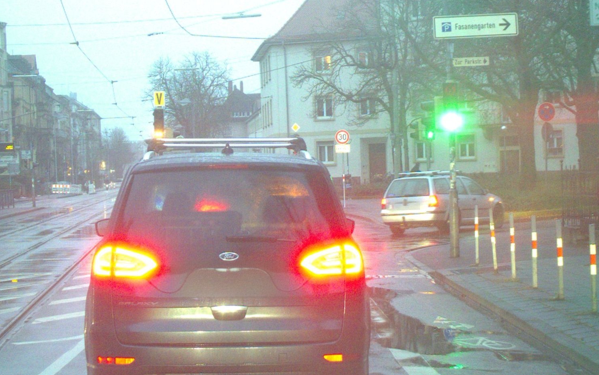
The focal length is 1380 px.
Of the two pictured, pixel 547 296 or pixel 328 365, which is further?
pixel 547 296

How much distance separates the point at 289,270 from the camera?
318 inches

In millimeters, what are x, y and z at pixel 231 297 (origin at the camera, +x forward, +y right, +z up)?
(8011, -396, -636)

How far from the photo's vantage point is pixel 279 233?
8.13m

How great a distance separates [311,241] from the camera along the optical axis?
8111 mm

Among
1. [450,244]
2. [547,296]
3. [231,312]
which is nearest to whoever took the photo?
[231,312]

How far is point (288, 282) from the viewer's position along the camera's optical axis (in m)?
8.14

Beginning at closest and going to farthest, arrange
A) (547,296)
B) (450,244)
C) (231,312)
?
(231,312), (547,296), (450,244)

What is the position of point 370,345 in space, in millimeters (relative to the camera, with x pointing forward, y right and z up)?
(8104, 419, -924)

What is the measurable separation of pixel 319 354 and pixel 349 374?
0.80ft

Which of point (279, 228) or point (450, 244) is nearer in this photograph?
point (279, 228)

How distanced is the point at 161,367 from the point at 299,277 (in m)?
0.96

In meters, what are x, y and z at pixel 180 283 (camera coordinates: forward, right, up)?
(8.08, -0.70, -0.56)

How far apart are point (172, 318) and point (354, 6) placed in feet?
55.3

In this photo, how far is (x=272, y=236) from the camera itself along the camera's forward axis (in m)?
8.14

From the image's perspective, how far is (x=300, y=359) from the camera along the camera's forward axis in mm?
8053

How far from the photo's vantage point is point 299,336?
26.5 ft

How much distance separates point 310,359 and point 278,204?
3.05 ft

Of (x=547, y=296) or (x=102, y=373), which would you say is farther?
(x=547, y=296)

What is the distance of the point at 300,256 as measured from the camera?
8.09 metres

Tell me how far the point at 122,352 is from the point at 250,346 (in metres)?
0.75

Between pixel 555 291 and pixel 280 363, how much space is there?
9000mm

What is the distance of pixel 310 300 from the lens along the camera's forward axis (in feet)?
26.5
